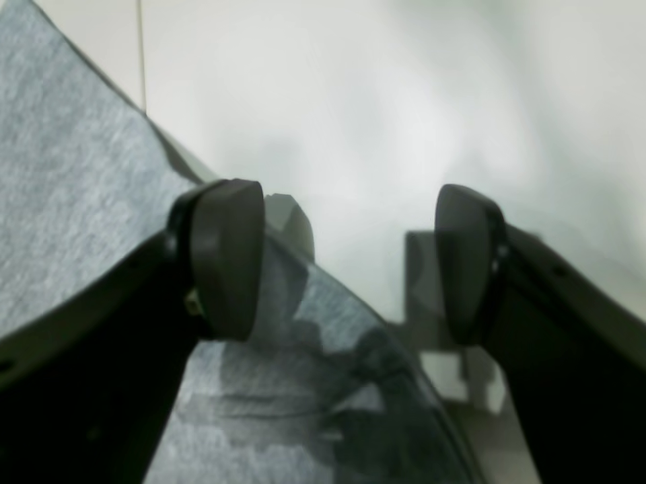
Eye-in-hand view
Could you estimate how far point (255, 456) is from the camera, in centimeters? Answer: 15 cm
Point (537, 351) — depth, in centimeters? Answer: 7 cm
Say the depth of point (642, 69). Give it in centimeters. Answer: 11 cm
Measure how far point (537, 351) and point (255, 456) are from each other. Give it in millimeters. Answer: 122 mm
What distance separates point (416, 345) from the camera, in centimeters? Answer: 14 cm
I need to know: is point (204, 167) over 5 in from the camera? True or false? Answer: true
